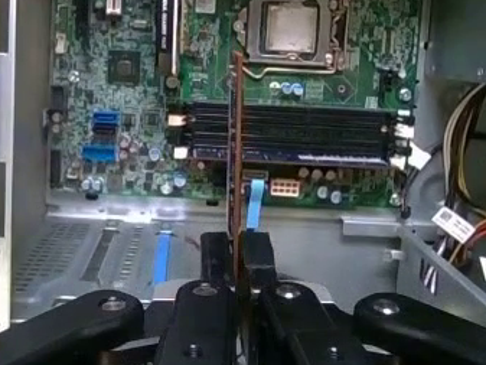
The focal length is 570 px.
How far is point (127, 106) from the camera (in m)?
0.386
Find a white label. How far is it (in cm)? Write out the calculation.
Position in the image: (446, 220)
Edges: (438, 213), (469, 236)
Size in pixels = √((469 - 438)² + (236 - 213)²) = 39 px
True size ≈ 2.4 cm
Depth = focal length × true size / size in pixels = 570 × 2.4 / 39 = 35.1 cm
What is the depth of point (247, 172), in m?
0.377
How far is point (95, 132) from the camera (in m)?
0.382
